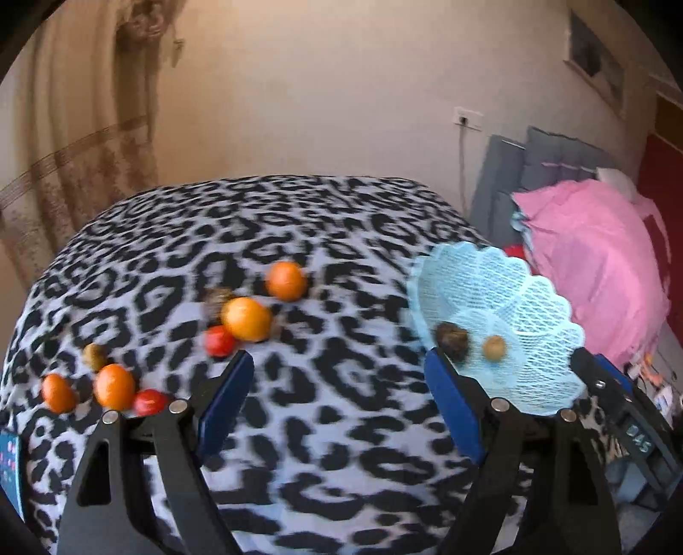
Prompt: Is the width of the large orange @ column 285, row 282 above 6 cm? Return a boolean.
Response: false

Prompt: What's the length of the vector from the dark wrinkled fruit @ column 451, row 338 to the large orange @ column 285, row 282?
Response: about 16.2 cm

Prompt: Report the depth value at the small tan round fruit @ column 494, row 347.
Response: about 21.6 cm

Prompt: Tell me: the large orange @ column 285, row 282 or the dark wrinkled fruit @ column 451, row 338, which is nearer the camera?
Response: the dark wrinkled fruit

